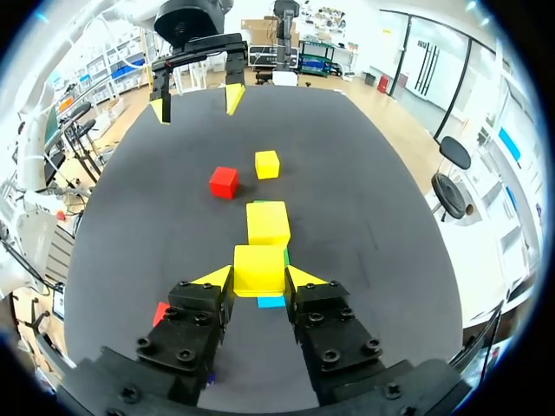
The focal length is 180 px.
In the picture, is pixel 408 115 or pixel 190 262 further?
pixel 408 115

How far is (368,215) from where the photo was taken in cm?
24.2

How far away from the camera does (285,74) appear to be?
6.286 ft

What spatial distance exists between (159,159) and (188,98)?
0.934 ft

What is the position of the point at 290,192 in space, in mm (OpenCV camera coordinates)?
(34, -13, 261)

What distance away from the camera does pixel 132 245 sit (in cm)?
19.9

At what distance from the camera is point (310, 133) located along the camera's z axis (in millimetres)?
351

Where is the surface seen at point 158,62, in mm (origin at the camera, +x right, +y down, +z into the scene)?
(-151, -195, 167)

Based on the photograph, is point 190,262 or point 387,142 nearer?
point 190,262

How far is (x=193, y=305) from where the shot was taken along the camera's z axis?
64mm

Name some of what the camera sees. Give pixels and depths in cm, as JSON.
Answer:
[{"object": "held yellow cube", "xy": [258, 267], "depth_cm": 9.8}]

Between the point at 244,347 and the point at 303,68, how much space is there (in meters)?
4.029

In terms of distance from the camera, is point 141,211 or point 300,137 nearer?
point 141,211

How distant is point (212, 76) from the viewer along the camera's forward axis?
8.980 feet

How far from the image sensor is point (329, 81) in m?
2.838

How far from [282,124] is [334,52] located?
4.233m

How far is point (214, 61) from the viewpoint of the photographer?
108.10 inches

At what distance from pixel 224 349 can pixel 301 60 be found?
402.5cm
